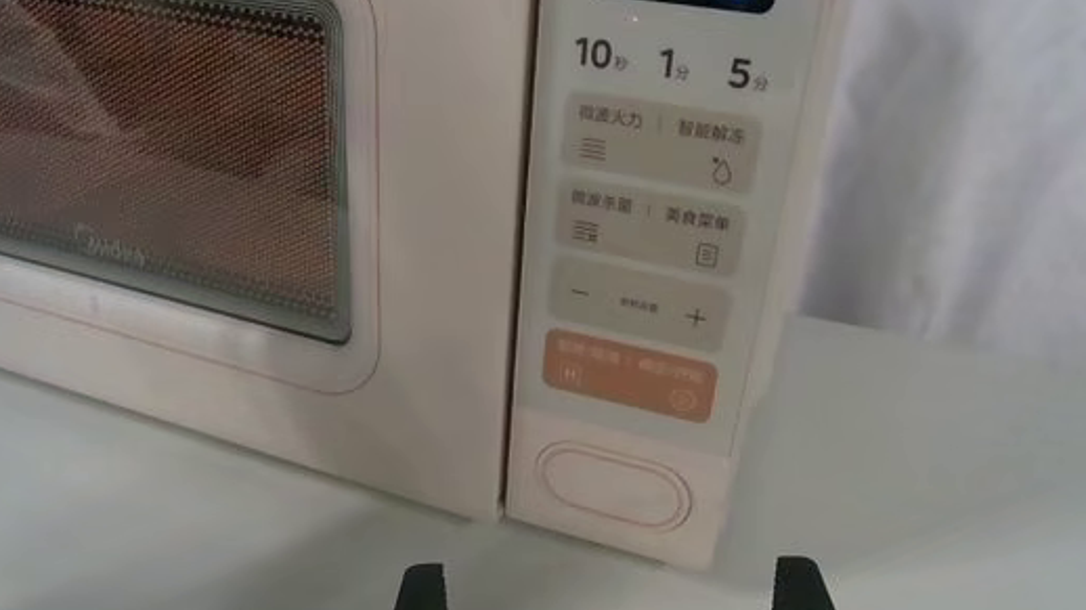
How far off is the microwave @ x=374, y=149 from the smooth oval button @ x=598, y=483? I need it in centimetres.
13.9
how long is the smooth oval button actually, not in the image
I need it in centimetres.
5.6
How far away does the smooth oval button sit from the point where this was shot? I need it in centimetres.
29.5
